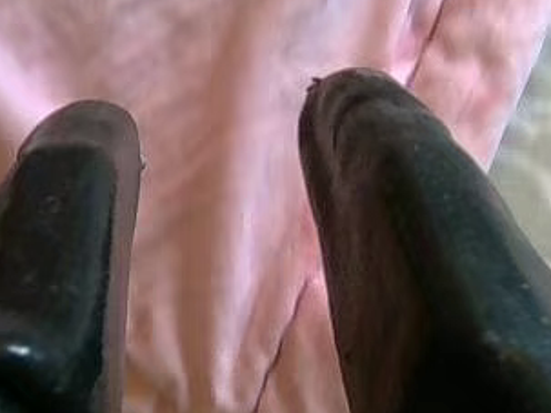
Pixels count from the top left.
### The spot at x=199, y=110 is how far from the camera?
26 cm

### Please identify which of the spot at x=186, y=361 and the spot at x=328, y=139 is nearest the camera.
the spot at x=328, y=139

### Find out if the spot at x=275, y=270 is farther than 44 cm from the camera
no

